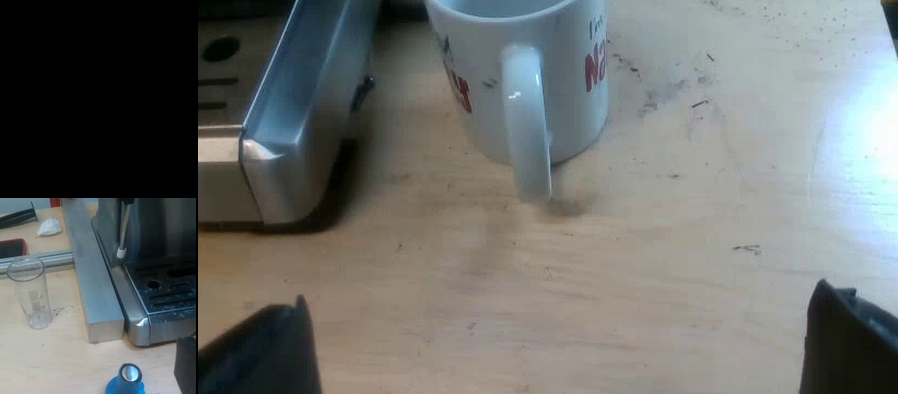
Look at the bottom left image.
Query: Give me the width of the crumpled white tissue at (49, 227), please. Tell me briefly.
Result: 0.052 m wide.
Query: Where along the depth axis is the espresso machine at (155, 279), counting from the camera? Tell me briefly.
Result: Around 0.386 m.
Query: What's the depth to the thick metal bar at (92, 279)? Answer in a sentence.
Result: I'd estimate 0.405 m.
